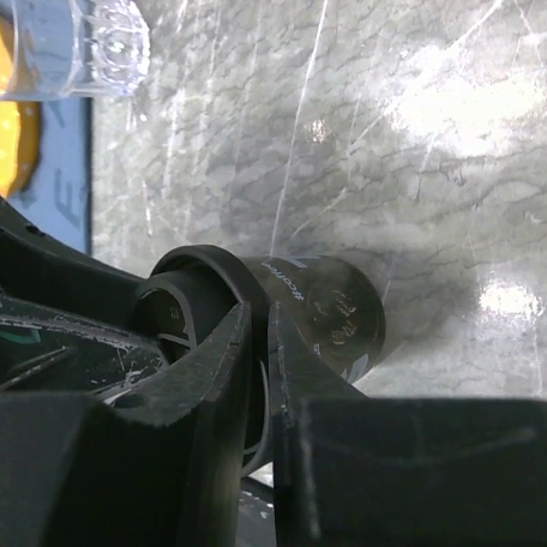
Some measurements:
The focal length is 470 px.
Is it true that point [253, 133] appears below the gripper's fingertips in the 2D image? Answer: No.
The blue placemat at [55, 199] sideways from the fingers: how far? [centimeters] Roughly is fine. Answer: About 21 cm left, I think.
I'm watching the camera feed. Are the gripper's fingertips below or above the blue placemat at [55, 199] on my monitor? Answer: The gripper's fingertips appear below the blue placemat at [55, 199] in the photo.
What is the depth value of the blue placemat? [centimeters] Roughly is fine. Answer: I'd say 45 cm.
